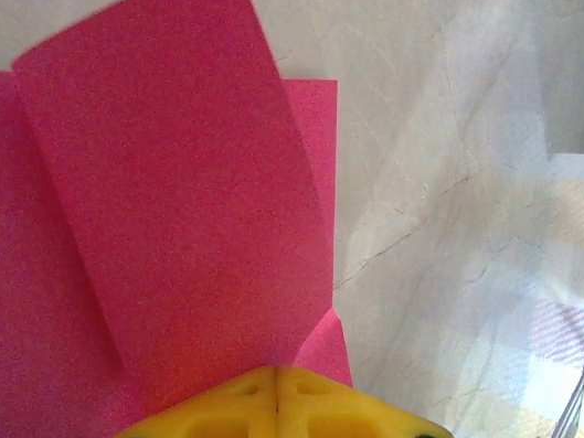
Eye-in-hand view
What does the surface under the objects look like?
It is a pale, marbled surface with thin dark veins and a slight shine.
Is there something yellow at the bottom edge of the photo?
Yes, something yellow shows at the bottom edge.
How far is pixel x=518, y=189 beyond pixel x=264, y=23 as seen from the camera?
14.1 centimetres
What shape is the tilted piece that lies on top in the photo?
It looks roughly rectangular, with straight sides.
